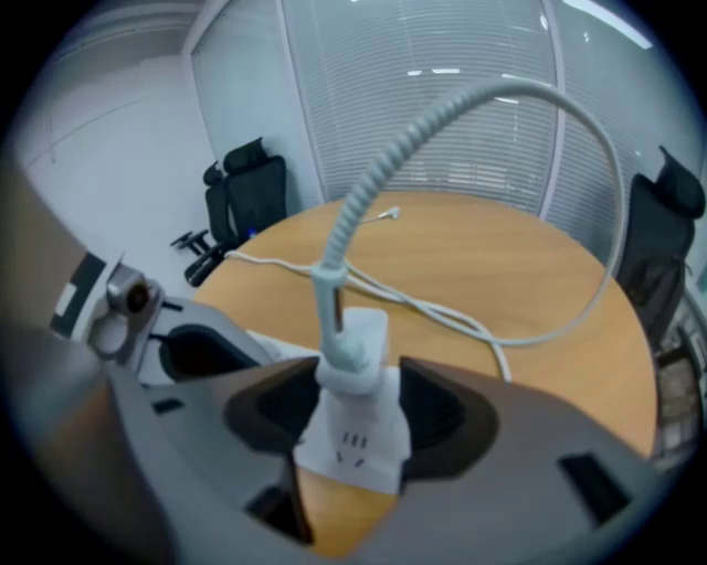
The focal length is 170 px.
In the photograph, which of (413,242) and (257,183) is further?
(257,183)

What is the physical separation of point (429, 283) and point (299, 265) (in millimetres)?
227

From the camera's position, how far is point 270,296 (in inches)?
9.77

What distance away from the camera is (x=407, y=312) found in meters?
0.190

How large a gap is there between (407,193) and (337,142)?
41.4 cm

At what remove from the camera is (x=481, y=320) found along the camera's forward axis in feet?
0.547

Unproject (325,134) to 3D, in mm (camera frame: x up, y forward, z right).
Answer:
(678, 638, -153)

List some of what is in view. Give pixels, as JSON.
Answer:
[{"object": "charger", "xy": [350, 358]}]

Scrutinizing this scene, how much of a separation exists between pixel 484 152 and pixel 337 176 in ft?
2.168

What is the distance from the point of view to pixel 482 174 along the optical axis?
491 mm

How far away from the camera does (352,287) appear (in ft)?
0.773

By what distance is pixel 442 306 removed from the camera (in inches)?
7.53

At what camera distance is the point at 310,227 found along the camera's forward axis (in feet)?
1.475

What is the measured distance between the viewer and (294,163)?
0.821 metres

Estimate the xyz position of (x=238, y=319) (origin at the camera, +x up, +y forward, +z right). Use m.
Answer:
(-0.065, 0.220, -0.184)

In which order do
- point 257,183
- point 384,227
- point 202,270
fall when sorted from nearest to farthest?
point 384,227 < point 257,183 < point 202,270

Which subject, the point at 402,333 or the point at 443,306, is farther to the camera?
the point at 443,306

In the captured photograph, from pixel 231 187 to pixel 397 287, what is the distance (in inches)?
49.40
